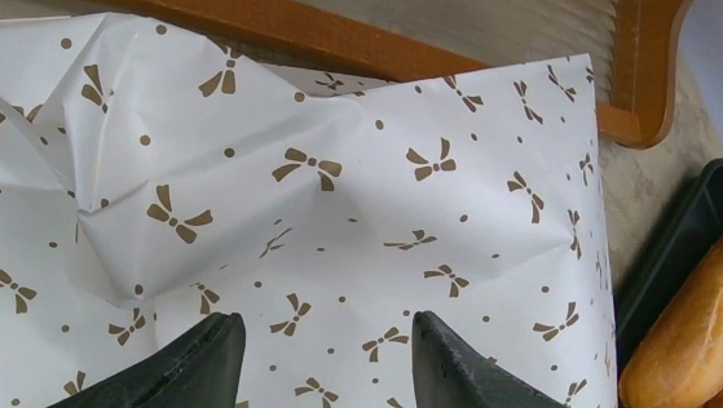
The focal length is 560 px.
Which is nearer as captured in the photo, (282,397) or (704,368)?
(282,397)

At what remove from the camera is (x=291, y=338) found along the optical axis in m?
0.201

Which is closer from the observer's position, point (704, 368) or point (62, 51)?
point (62, 51)

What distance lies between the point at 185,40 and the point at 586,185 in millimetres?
150

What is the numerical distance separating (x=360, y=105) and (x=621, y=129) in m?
0.278

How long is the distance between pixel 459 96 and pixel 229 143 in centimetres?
7.6

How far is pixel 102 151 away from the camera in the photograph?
129mm

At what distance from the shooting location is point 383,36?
0.866 feet

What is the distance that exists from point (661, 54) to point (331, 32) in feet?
0.812

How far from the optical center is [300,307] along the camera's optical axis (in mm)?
198

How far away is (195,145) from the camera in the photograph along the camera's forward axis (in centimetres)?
14.0

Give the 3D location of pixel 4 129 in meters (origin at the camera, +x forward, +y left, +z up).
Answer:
(0.156, 0.101, 0.021)

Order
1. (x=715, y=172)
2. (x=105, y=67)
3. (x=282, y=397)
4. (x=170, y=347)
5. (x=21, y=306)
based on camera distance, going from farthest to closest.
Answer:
1. (x=715, y=172)
2. (x=282, y=397)
3. (x=21, y=306)
4. (x=105, y=67)
5. (x=170, y=347)

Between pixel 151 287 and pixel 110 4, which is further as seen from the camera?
pixel 110 4

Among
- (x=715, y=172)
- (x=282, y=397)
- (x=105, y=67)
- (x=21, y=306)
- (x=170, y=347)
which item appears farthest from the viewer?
(x=715, y=172)

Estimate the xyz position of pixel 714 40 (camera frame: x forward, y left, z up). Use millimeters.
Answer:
(457, -285, 132)

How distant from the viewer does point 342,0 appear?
27.5cm

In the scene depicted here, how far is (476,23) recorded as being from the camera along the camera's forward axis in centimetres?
32.5

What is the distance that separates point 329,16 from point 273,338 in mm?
141

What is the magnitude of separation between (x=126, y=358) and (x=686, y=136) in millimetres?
453

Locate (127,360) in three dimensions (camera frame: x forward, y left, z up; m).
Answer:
(0.189, 0.082, -0.055)

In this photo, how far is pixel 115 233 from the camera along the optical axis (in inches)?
5.09

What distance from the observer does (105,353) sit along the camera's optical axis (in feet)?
0.626
